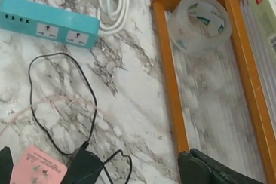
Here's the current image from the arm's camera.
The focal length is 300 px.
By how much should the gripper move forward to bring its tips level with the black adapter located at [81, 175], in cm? approximately 11.9cm
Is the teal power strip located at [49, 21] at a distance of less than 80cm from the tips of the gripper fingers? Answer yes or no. yes
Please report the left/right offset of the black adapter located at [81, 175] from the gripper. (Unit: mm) left 29mm
